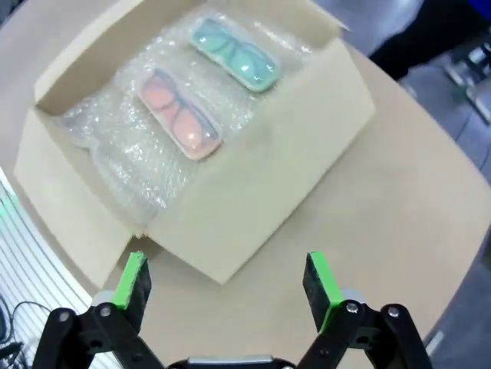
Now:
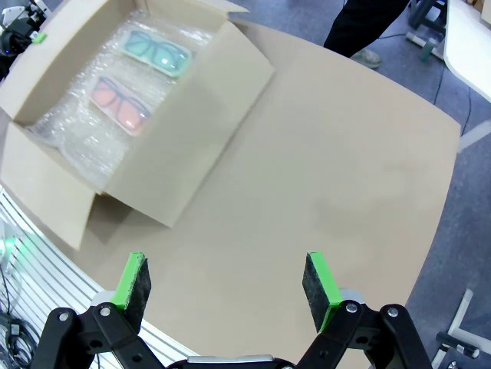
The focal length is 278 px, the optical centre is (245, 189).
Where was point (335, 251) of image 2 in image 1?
hidden
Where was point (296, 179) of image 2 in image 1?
[334, 227]
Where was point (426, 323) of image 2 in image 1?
hidden
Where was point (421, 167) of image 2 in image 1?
[455, 239]
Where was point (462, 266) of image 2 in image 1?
hidden
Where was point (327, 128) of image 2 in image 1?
[379, 176]
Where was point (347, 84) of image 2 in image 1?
[409, 130]
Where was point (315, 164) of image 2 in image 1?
[358, 214]
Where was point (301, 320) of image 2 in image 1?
out of view
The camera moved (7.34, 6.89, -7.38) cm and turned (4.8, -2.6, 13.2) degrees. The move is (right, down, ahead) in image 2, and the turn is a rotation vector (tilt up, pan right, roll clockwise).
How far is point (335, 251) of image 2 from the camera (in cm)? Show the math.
Match in image 1: hidden, so can't triangulate
Estimated depth: about 41.3 cm
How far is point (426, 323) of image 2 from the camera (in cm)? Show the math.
Match in image 1: hidden, so can't triangulate
Estimated depth: about 112.7 cm
